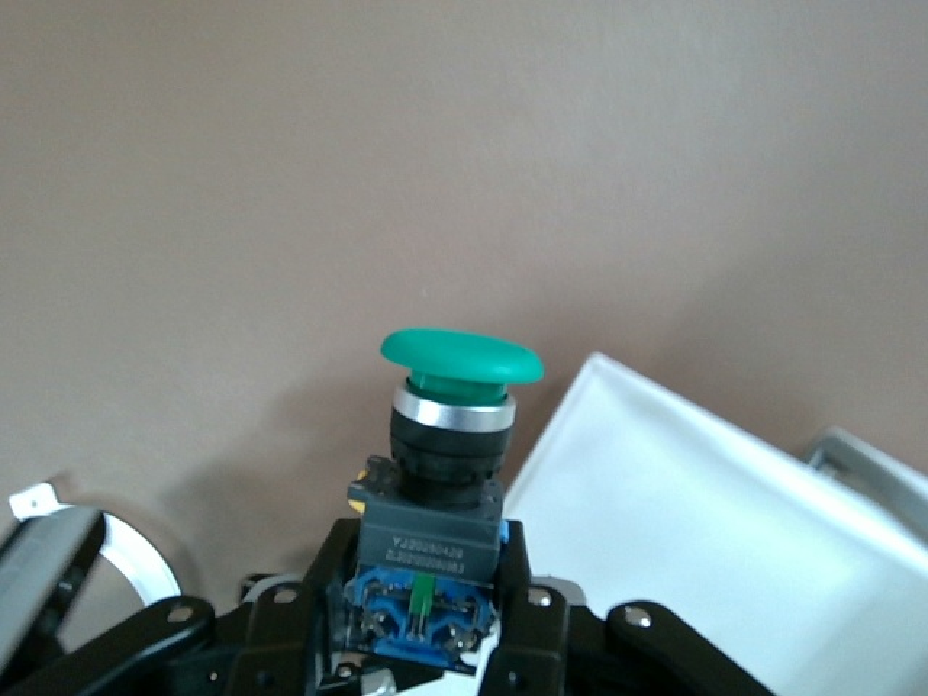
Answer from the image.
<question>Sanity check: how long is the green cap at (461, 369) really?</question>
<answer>3.7 cm</answer>
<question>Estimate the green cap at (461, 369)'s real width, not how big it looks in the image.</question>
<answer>1.8 cm</answer>
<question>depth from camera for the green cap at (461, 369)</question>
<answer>12.8 cm</answer>
